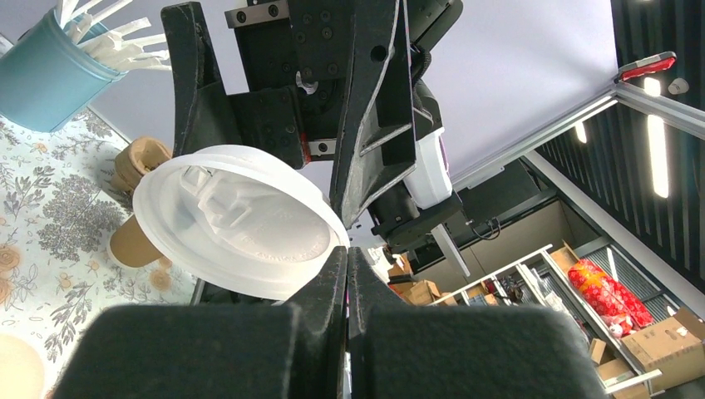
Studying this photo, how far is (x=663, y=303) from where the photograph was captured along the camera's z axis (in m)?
3.545

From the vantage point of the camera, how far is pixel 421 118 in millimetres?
308

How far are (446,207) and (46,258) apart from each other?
52.6 centimetres

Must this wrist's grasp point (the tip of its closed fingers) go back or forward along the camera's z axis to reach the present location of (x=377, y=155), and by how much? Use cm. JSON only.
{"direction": "forward", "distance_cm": 3.1}

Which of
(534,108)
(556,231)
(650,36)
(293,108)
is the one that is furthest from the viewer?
(556,231)

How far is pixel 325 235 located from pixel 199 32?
0.132 meters

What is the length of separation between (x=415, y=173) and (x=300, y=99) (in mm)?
259

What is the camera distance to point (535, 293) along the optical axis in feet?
13.211

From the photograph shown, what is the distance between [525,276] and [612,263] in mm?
920

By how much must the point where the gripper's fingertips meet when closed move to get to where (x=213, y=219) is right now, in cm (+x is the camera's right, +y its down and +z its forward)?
(-6.2, -1.2, 1.2)

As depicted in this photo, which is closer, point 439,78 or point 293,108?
point 293,108

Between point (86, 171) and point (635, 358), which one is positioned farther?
point (635, 358)

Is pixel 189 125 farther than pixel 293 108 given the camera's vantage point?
No

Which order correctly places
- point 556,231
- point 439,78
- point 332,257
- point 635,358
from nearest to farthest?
point 332,257, point 439,78, point 635,358, point 556,231

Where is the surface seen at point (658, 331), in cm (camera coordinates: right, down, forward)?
(274.2, 115.1, 318.3)

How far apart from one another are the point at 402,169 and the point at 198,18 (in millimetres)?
137

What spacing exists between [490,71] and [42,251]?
835mm

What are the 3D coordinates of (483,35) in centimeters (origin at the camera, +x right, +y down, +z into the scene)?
(26.1, -33.9, 71.7)

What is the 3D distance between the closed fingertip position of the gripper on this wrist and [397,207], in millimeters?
390

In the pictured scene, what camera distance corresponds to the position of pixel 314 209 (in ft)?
0.424

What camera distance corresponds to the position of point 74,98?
50.5cm

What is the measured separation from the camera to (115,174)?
1.952 feet

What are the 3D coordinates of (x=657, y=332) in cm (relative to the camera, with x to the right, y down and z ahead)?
(273.5, 116.2, 319.2)

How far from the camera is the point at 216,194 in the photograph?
0.154 meters

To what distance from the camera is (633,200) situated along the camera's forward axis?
3677 millimetres

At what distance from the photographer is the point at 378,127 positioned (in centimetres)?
18.4

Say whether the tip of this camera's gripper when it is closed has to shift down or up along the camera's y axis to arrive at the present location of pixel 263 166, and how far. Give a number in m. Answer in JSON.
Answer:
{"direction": "up", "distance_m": 0.032}
